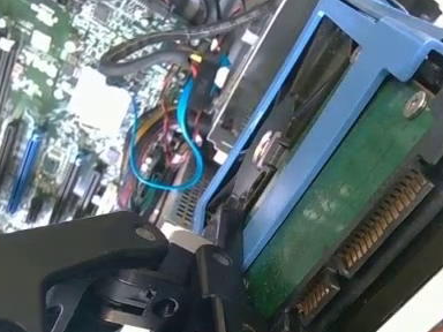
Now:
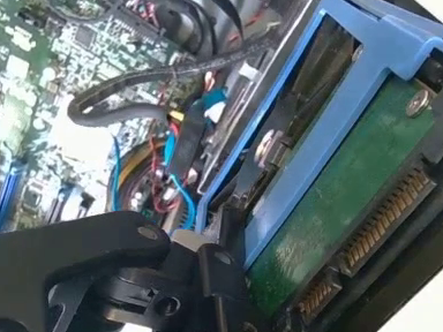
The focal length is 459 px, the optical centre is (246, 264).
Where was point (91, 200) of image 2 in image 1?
[105, 165]
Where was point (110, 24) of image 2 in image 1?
[125, 1]
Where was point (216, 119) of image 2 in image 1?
[221, 84]
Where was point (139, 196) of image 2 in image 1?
[149, 161]
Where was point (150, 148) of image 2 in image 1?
[162, 111]
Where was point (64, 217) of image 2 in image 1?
[79, 182]
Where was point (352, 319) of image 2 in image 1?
on the gripper
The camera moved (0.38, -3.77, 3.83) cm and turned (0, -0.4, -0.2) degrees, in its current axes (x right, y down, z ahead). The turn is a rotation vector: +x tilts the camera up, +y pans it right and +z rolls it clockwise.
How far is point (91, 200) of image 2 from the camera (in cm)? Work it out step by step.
Same point in image 1: (105, 165)
Lens distortion: small
With the camera's turn undone = (105, 165) rotated by (0, 0.4, 0.2) degrees = (109, 165)
Parallax in y = 165 − 200 = -35 px
Pixels from centre = 165 − 264 = -99 px
Depth = (focal length × move down − pixels from centre × move ahead) / parallax = (459 × (-3.77) − (-99) × 3.83) / (-35) = (-1730.43 − (-379.17)) / (-35) = -1351.26 / (-35) = 38.6 cm
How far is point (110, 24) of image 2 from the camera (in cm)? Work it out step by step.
Same point in image 1: (125, 1)
Lens distortion: small
With the camera's turn undone = (125, 1) rotated by (0, 0.4, 0.2) degrees = (129, 1)
Parallax in y = 1 − 24 = -23 px
Pixels from centre = 1 − 264 = -263 px
Depth = (focal length × move down − pixels from centre × move ahead) / parallax = (459 × (-3.77) − (-263) × 3.83) / (-23) = (-1730.43 − (-1007.29)) / (-23) = -723.14 / (-23) = 31.4 cm
